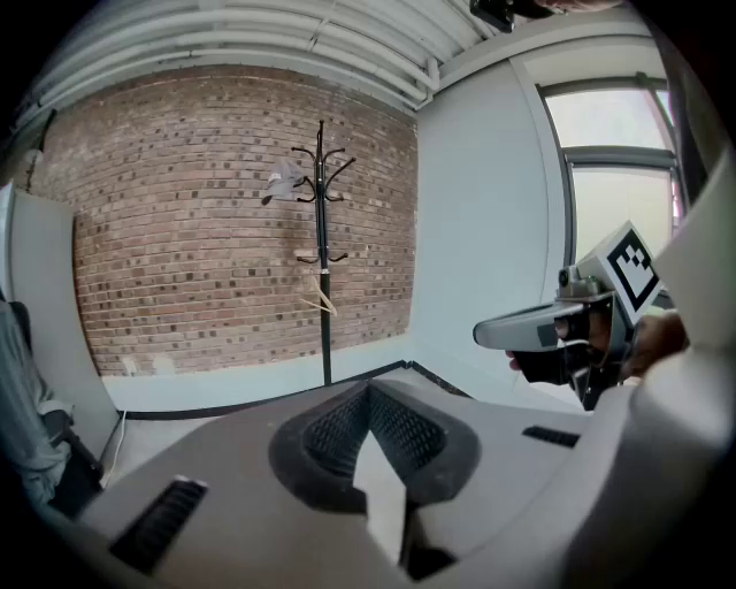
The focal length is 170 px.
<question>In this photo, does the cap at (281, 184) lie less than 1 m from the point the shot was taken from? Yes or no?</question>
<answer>Yes</answer>
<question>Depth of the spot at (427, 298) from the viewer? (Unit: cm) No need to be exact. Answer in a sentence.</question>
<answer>The camera is separated from the spot at (427, 298) by 158 cm.</answer>
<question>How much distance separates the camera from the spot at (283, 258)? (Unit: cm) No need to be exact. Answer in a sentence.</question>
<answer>The camera is separated from the spot at (283, 258) by 103 cm.</answer>
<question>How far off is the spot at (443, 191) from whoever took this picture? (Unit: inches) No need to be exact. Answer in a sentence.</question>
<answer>Seen from the camera, the spot at (443, 191) lies at a depth of 52 in.</answer>
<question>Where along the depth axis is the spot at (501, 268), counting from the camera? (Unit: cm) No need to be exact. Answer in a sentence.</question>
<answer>From the lens, the spot at (501, 268) is about 103 cm away.</answer>
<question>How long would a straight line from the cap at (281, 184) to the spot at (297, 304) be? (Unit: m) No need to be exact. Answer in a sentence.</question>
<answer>The vector from the cap at (281, 184) to the spot at (297, 304) has a length of 0.75 m.</answer>
